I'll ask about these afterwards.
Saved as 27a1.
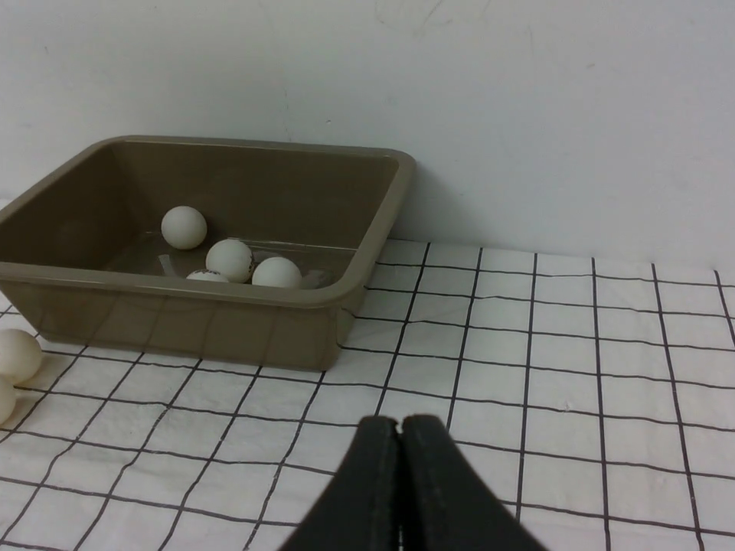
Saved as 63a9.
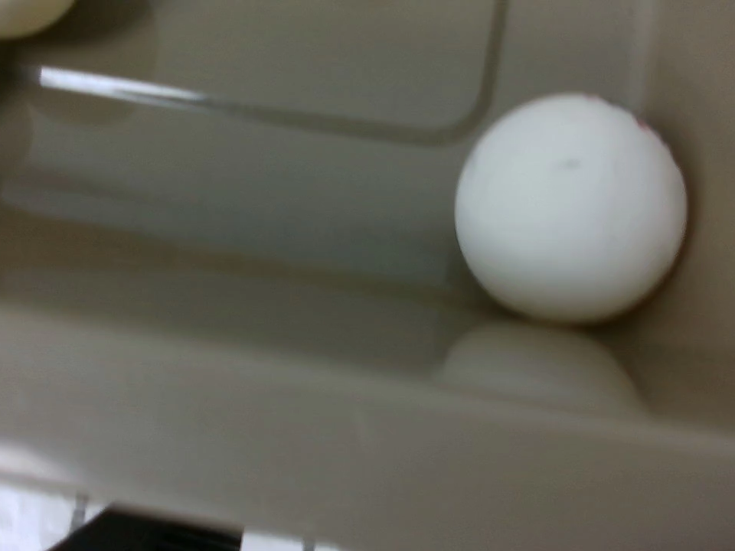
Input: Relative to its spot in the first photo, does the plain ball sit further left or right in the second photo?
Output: right
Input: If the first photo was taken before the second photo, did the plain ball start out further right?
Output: no
